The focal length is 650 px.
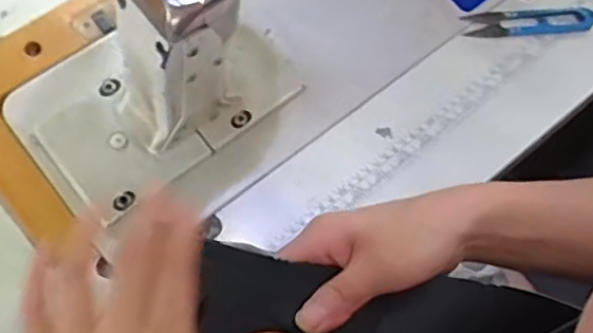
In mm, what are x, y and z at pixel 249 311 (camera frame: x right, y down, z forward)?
(-26, 81, 366)

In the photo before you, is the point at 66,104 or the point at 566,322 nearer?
the point at 566,322

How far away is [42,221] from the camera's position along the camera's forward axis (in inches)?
19.23

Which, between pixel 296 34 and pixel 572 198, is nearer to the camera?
pixel 572 198

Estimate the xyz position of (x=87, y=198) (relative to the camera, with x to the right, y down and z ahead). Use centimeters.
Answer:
(-16.2, 2.5, 49.4)

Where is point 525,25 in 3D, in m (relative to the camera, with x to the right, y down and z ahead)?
(0.211, -0.130, 0.605)

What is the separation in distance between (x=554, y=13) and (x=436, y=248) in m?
0.343

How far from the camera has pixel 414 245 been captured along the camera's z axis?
0.374 metres

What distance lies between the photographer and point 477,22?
60.3cm

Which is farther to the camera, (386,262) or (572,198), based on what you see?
(572,198)

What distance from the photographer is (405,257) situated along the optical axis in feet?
1.220

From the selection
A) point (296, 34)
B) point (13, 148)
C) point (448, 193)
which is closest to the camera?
point (448, 193)

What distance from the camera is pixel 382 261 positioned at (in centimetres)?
36.8

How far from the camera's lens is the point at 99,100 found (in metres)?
0.517

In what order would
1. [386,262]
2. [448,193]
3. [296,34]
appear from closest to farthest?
[386,262] < [448,193] < [296,34]

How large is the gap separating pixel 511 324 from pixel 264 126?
24.3 centimetres

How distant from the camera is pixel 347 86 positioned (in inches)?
22.40

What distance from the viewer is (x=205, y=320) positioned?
364mm

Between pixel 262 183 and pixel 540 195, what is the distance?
208mm

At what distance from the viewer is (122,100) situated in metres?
0.505

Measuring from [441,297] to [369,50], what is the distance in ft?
0.888

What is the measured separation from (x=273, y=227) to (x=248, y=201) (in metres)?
0.029

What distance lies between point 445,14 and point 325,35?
4.69 inches
